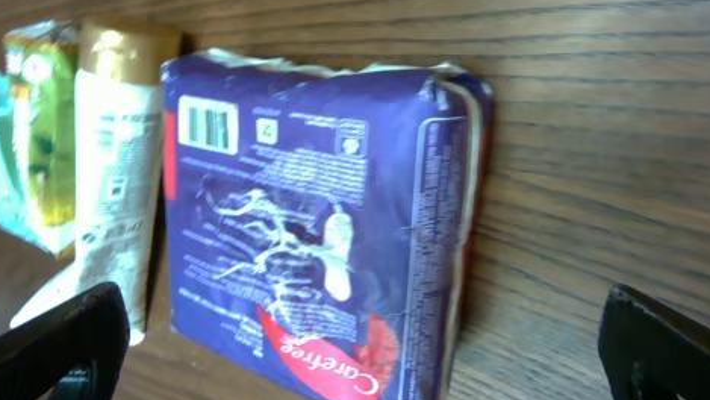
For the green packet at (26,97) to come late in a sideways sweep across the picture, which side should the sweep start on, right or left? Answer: right
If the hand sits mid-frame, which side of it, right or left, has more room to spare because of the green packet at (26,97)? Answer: right
